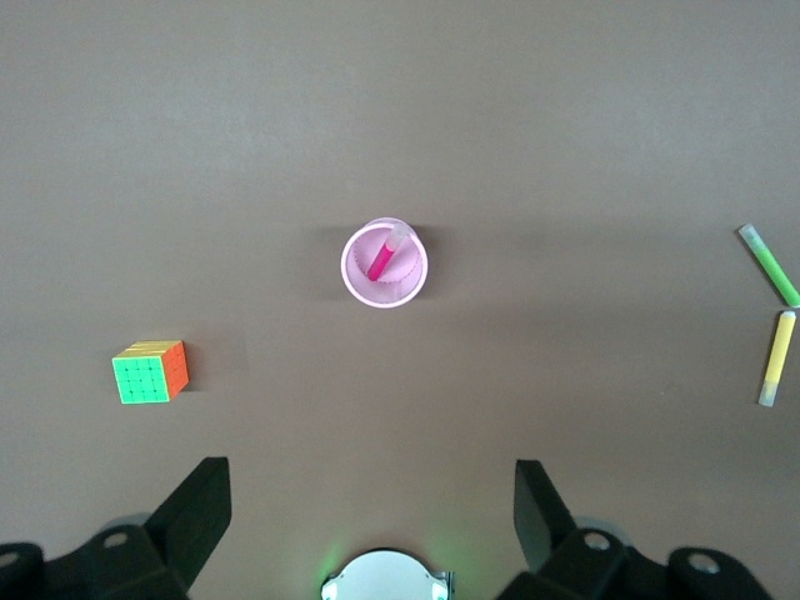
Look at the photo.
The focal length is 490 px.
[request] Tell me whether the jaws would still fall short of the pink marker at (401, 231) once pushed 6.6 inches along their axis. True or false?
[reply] True.
